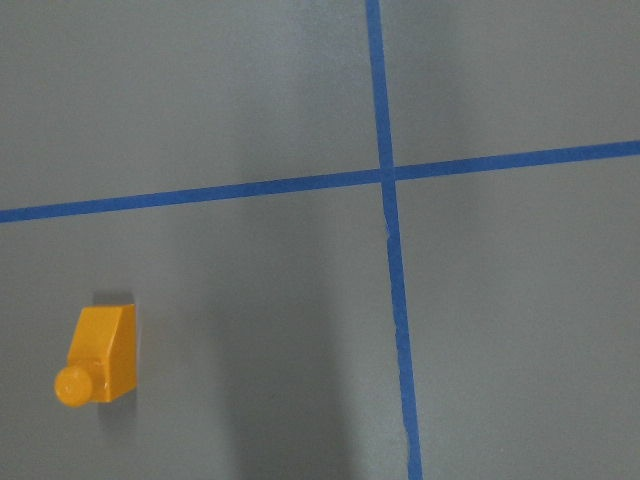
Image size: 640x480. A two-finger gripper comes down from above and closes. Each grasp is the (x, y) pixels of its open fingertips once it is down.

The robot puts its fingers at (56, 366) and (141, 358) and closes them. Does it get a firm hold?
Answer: Yes

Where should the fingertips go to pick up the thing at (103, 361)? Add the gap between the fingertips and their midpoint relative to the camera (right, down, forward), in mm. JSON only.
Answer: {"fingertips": [[60, 337], [136, 374]], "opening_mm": 62, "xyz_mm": [-157, 83, 325]}

